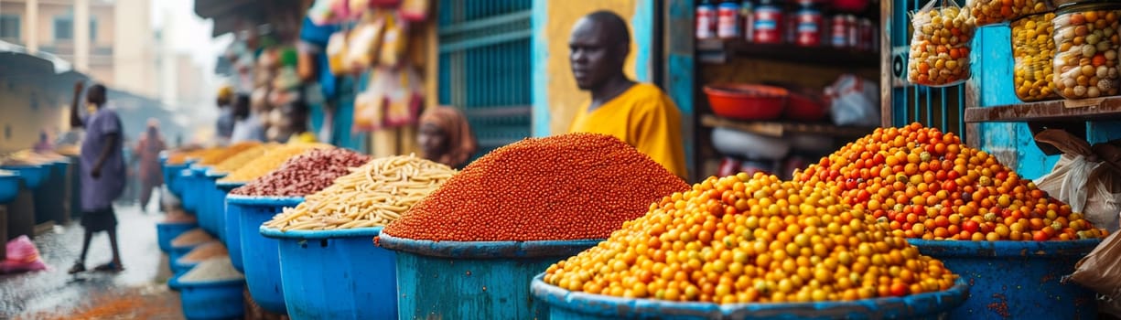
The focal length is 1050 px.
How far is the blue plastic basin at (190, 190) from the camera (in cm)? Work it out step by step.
Edge pixels: (189, 168), (190, 212)
True span ~ 33.8 cm
Apparent span = sqrt((190 - 189)**2 + (212 - 168)**2) = 44 px
Depth = focal length * true span / apparent span = 1050 * 33.8 / 44 = 806.6 cm
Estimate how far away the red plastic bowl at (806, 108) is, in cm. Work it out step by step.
Edge pixels: (786, 104), (827, 112)
True span ~ 24.4 cm
Apparent span = sqrt((827 - 786)**2 + (112 - 104)**2) = 42 px
Depth = focal length * true span / apparent span = 1050 * 24.4 / 42 = 610.0 cm
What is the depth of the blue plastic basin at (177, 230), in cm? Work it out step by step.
Edge pixels: (156, 226), (198, 226)
True span ~ 34.5 cm
Apparent span = 198 - 156 = 42 px
Depth = focal length * true span / apparent span = 1050 * 34.5 / 42 = 862.5 cm
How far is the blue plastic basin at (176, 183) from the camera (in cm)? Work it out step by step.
Edge pixels: (181, 164), (181, 198)
True span ~ 34.6 cm
Apparent span = 198 - 164 = 34 px
Depth = focal length * true span / apparent span = 1050 * 34.6 / 34 = 1068.5 cm
